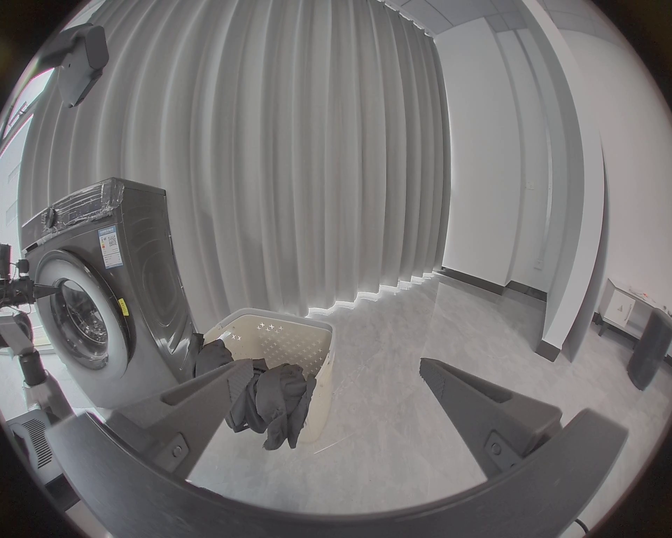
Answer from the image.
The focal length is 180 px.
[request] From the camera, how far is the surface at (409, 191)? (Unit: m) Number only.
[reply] 1.335
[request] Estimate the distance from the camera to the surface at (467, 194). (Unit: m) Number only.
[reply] 1.480
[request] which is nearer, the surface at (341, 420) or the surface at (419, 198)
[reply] surface at (341, 420)
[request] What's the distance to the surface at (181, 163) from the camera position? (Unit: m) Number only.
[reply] 0.610
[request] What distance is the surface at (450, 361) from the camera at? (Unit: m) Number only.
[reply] 0.748
